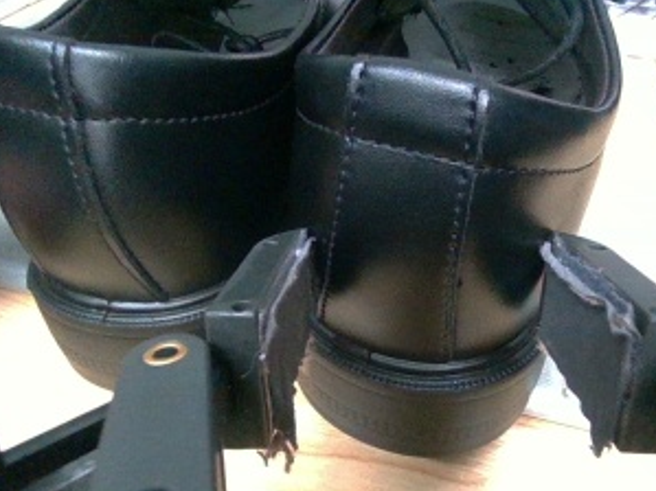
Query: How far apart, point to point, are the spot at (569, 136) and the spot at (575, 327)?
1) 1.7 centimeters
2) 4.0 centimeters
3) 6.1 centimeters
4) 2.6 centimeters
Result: 2
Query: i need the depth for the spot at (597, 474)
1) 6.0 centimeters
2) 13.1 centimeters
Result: 2
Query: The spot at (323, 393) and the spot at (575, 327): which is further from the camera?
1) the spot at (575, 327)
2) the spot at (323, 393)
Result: 2
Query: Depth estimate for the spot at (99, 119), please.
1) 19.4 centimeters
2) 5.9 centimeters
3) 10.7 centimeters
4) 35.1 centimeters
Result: 3
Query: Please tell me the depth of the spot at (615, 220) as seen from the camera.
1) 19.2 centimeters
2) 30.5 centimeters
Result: 1
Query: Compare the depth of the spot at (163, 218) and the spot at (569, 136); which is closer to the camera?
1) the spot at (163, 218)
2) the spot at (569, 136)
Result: 2
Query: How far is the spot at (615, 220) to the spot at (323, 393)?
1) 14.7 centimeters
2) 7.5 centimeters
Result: 1
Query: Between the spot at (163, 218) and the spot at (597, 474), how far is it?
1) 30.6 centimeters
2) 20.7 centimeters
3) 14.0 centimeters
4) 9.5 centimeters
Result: 3
